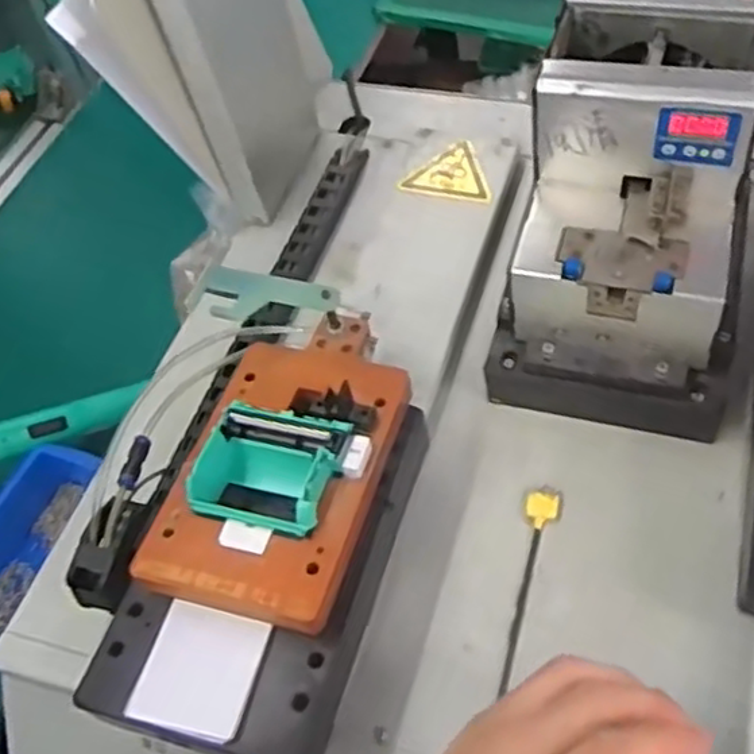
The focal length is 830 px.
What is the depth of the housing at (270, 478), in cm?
43.4
